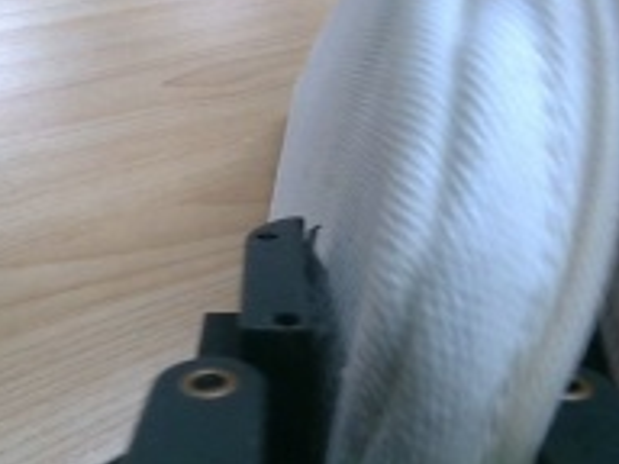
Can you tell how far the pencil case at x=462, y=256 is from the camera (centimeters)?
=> 7.1
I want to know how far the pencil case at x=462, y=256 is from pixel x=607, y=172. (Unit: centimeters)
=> 1.7
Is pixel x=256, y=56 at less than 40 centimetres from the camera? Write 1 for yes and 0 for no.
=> 1
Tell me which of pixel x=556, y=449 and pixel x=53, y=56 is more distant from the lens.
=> pixel x=53, y=56
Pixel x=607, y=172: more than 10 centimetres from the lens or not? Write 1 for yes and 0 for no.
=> 0
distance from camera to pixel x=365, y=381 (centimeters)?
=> 7.4
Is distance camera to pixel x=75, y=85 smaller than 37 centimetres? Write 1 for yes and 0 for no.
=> 1
